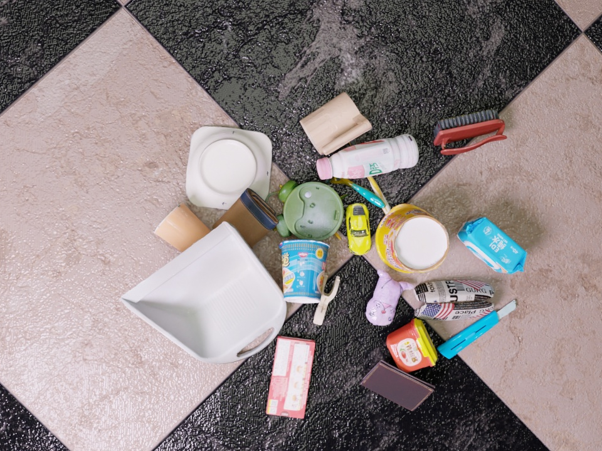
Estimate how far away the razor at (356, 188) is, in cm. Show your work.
Edge pixels: (332, 178), (385, 205)
True span parallel to the image plane: about 11.9 cm
Span in pixels = sqrt((385 - 332)^2 + (205 - 178)^2) = 59 px
Focal length: about 580 px
Distance = focal length * true span / span in pixels = 580 * 11.9 / 59 = 117.0 cm
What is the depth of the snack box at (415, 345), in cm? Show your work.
Edge pixels: (411, 320), (434, 365)
True span parallel to the image plane: about 10.1 cm
Span in pixels = sqrt((434 - 411)^2 + (365 - 320)^2) = 51 px
Distance = focal length * true span / span in pixels = 580 * 10.1 / 51 = 114.9 cm
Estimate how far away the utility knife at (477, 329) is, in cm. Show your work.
Edge pixels: (441, 354), (516, 302)
True span parallel to the image plane: about 18.9 cm
Span in pixels = sqrt((516 - 441)^2 + (354 - 302)^2) = 91 px
Distance = focal length * true span / span in pixels = 580 * 18.9 / 91 = 120.5 cm
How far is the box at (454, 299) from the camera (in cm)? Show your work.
Edge pixels: (416, 296), (493, 296)
True span parallel to the image plane: about 15.6 cm
Span in pixels = 493 - 416 = 77 px
Distance = focal length * true span / span in pixels = 580 * 15.6 / 77 = 117.5 cm
